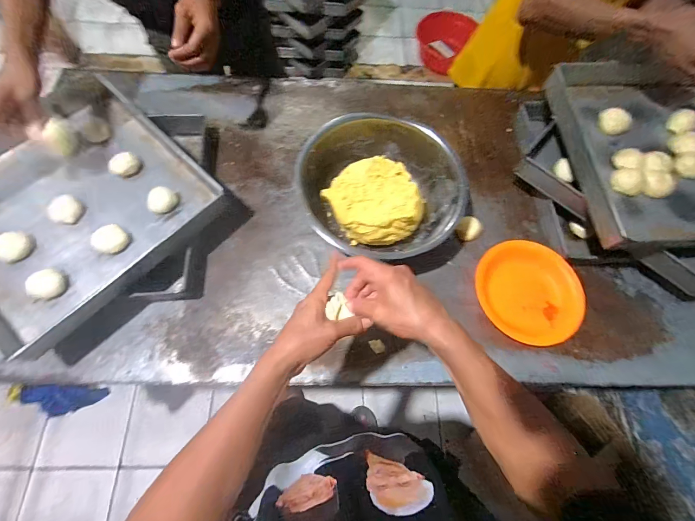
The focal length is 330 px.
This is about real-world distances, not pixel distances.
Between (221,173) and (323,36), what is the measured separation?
133.6 cm

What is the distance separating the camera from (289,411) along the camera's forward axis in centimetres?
127.8

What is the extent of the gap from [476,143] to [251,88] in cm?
65.2

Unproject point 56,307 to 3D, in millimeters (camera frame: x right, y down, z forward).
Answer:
(-548, 89, 612)

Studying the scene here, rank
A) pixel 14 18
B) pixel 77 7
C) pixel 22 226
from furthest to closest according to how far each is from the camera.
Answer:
pixel 77 7
pixel 22 226
pixel 14 18

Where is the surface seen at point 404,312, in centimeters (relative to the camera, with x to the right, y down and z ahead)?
(6.5, 6.0, 37.6)

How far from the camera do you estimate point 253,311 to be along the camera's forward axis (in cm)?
68.7

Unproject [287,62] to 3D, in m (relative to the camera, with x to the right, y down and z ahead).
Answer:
(-0.331, -1.086, 1.786)

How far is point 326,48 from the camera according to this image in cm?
173.9

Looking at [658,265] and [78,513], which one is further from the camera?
[78,513]

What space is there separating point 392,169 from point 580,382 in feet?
1.92

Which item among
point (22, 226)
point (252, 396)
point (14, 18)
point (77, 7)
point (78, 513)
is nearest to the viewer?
point (252, 396)

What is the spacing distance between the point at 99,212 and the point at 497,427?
2.639 feet

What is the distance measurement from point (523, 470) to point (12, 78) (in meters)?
0.93

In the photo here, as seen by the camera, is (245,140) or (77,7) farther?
(77,7)

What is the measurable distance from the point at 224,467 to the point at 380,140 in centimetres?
67.3

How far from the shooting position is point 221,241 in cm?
72.6

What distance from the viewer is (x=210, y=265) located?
71.1 centimetres

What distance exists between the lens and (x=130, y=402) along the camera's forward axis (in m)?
1.29

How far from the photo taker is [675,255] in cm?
66.1

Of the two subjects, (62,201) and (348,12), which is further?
(348,12)

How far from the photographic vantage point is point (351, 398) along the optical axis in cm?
131.2

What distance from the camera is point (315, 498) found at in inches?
11.38
